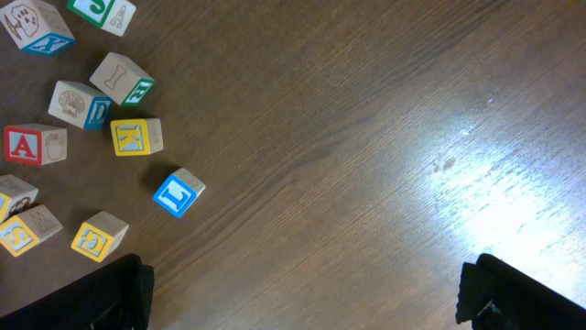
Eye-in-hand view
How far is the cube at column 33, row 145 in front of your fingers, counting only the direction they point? about 0.16 m
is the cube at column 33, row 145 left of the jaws yes
